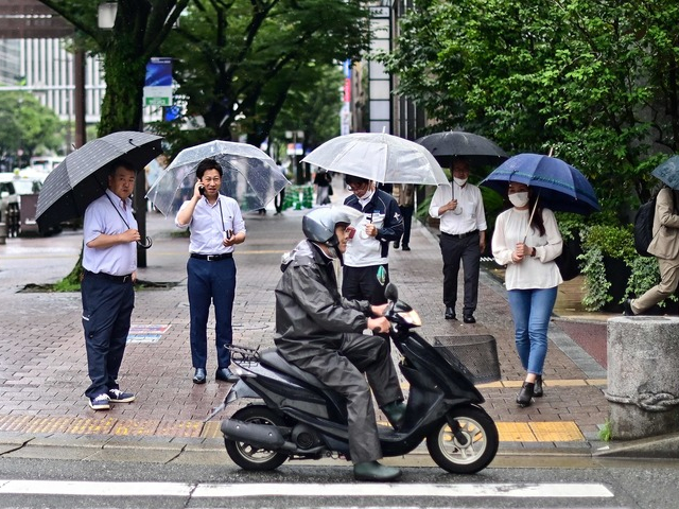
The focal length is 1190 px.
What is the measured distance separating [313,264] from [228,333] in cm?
315

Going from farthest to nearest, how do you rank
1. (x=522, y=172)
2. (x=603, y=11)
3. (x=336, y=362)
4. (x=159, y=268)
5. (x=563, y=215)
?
(x=159, y=268) → (x=563, y=215) → (x=603, y=11) → (x=522, y=172) → (x=336, y=362)

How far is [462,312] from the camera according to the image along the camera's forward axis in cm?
1381

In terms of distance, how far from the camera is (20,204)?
31.8m

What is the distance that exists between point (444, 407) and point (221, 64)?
79.9 feet

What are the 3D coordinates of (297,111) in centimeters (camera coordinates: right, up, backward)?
(-134, 455, -3785)

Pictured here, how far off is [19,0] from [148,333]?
54.4 feet

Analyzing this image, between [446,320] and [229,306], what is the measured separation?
405 centimetres

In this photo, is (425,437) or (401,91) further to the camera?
(401,91)

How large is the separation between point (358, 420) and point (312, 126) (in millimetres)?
72544

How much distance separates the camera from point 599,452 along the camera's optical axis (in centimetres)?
765

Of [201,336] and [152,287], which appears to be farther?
[152,287]

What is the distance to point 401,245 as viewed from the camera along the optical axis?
23967mm

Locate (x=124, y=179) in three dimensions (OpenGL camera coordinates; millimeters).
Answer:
(-1604, 559, -8862)

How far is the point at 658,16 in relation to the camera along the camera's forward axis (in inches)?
490

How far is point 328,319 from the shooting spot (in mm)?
6684

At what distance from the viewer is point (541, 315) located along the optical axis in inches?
348

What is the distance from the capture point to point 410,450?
6.93 m

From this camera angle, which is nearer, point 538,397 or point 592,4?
point 538,397

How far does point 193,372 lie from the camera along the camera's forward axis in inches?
407

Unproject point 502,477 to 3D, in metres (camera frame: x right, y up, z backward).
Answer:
(0.98, -1.34, -7.10)

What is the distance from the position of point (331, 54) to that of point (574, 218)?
1593 cm

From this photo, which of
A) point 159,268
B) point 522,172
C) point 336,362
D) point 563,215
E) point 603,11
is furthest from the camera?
point 159,268
